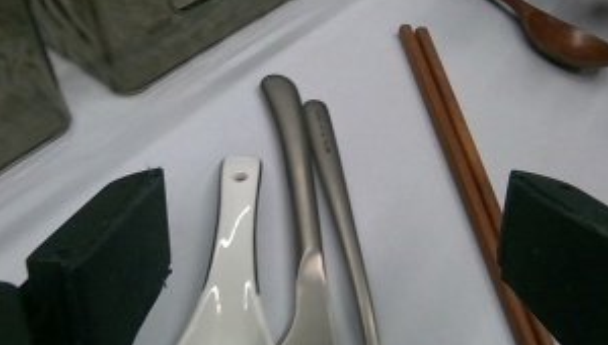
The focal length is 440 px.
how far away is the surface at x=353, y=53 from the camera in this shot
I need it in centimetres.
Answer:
25.6 centimetres
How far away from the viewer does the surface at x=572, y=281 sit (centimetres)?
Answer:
7.7 centimetres
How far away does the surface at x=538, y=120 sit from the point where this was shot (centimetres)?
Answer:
23.7 centimetres
